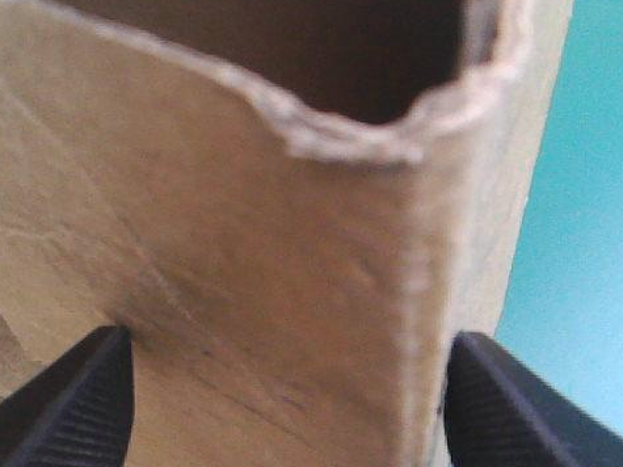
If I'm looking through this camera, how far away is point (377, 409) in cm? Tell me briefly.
10.4 centimetres, roughly.
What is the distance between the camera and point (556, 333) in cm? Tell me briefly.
It's about 22.5 centimetres away.
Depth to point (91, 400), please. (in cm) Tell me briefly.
That's 9.8 centimetres.
